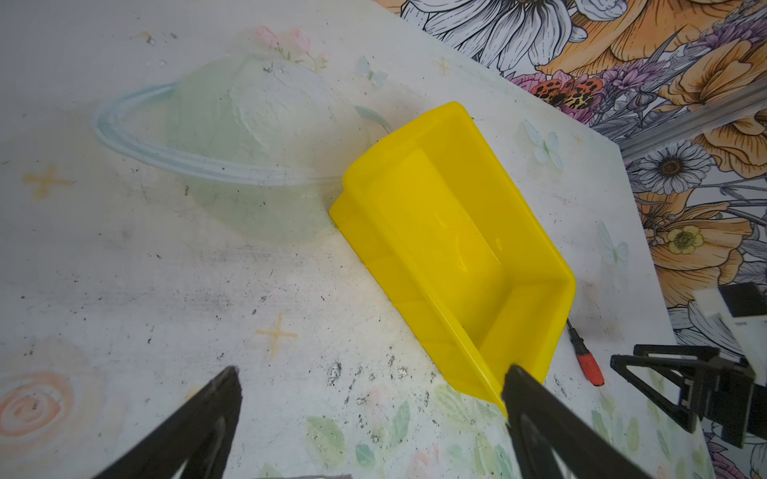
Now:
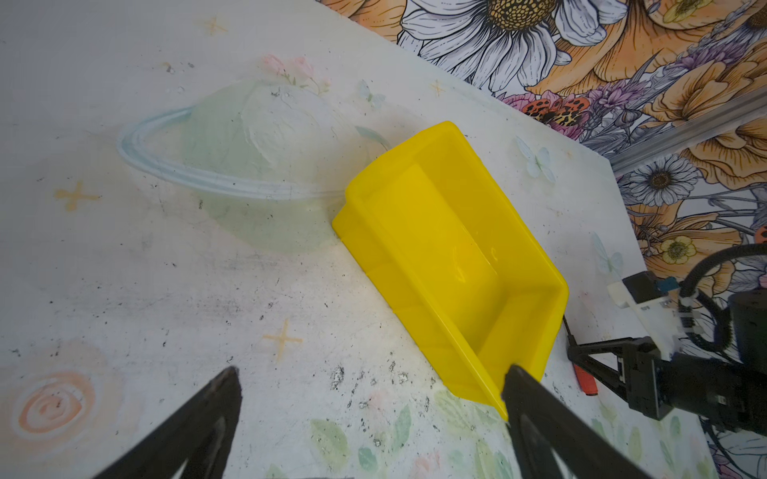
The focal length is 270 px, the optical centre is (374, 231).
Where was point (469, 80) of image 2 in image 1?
[476, 58]
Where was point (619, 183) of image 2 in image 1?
[628, 169]
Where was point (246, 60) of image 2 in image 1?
[235, 31]
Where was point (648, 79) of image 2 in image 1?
[668, 58]
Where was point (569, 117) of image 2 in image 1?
[581, 100]
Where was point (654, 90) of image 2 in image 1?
[672, 71]
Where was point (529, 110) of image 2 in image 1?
[538, 92]
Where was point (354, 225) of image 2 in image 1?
[352, 214]
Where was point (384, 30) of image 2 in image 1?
[387, 0]
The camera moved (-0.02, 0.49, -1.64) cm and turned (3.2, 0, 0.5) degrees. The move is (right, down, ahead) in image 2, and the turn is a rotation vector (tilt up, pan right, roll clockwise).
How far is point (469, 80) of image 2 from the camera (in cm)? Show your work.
In image 1: (476, 58)
Lens distortion: small, but non-square pixels can throw off triangulation
Estimated depth ≈ 53.4 cm
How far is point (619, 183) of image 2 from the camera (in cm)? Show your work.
In image 1: (628, 169)
Lens distortion: small
Without the rotation = (628, 169) rotated by (-3.2, 0, -0.5) degrees = (625, 183)
Disparity in x = 625 - 619 = 6 px, too small to triangulate
Estimated depth ≈ 74.6 cm
